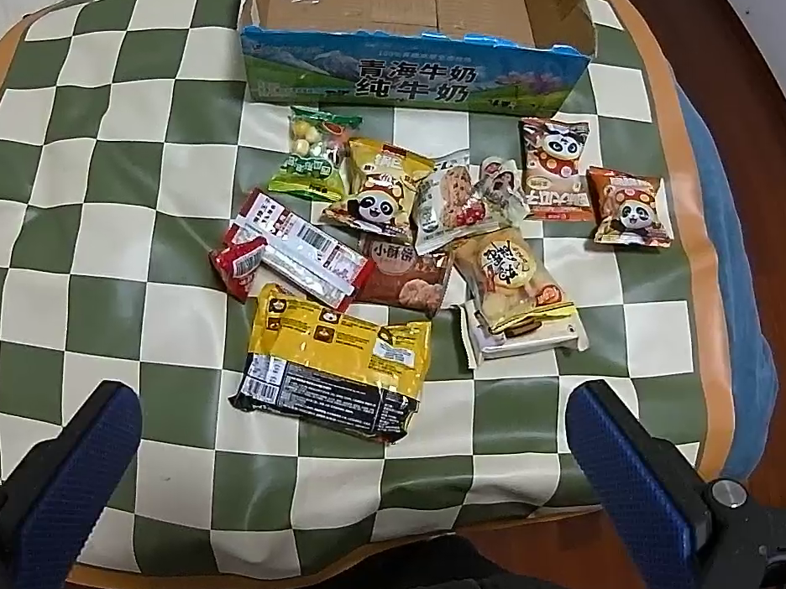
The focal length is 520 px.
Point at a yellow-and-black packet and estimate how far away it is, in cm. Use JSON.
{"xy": [337, 364], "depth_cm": 33.7}
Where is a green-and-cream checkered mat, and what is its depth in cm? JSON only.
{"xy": [81, 200], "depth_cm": 38.0}
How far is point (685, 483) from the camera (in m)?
0.077
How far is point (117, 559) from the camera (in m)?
0.299
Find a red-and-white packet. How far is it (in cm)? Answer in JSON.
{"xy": [285, 255], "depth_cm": 36.9}
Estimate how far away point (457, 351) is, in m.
0.360
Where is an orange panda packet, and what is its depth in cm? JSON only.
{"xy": [631, 210], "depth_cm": 38.3}
